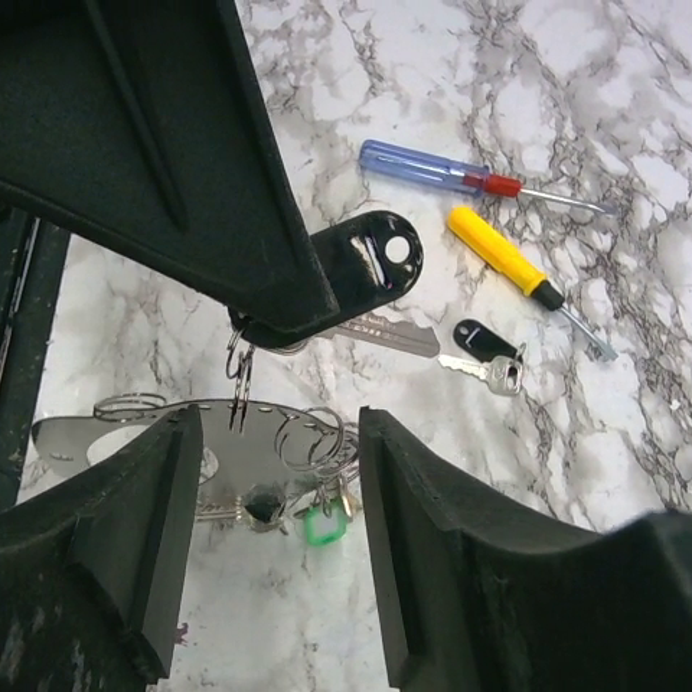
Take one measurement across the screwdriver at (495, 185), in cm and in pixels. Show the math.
True size ≈ 20.0 cm
Edges: (361, 153), (613, 213)
Apparent size = sqrt((613 - 361)^2 + (213 - 153)^2) = 259 px
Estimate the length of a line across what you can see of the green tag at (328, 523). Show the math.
True size ≈ 2.2 cm
Edges: (306, 527), (346, 521)
Apparent size = sqrt((346 - 306)^2 + (527 - 521)^2) = 40 px
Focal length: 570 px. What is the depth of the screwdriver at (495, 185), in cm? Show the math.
Distance = focal length * true size / apparent size = 570 * 20.0 / 259 = 44.0 cm
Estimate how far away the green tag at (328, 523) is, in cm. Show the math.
Distance = focal length * true size / apparent size = 570 * 2.2 / 40 = 31.4 cm
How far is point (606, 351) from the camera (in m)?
0.365
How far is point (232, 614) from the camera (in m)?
0.288
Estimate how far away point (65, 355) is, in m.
0.347
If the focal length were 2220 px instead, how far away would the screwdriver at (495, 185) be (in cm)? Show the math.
Distance = focal length * true size / apparent size = 2220 * 20.0 / 259 = 171.4 cm
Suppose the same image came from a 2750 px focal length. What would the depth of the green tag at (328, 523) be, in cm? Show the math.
Distance = focal length * true size / apparent size = 2750 * 2.2 / 40 = 151.3 cm
